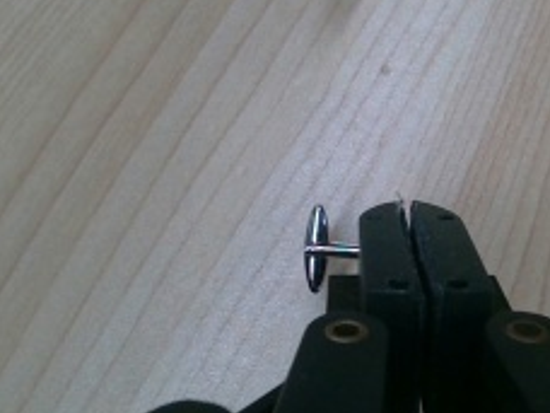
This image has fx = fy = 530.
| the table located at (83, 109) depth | 5.7 inches |
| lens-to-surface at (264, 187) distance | 5.2 inches |
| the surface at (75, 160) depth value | 5.6 inches |
